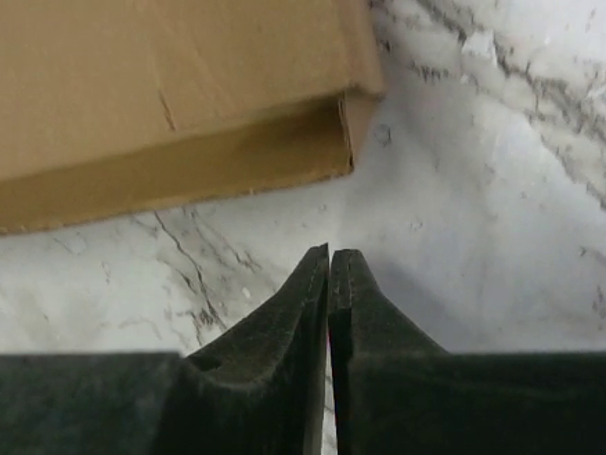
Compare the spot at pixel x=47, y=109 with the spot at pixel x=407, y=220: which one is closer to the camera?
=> Pretty sure it's the spot at pixel x=407, y=220.
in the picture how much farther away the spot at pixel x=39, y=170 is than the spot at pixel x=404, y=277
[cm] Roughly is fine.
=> The spot at pixel x=39, y=170 is 3 cm farther back.
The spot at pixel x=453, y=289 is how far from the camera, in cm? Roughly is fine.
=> Estimated at 16 cm.
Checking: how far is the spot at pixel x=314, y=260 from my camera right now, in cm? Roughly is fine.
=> The camera is 13 cm from the spot at pixel x=314, y=260.
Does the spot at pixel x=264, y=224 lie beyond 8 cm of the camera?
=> yep
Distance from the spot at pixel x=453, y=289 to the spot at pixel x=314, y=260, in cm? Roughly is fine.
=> Looks like 5 cm.
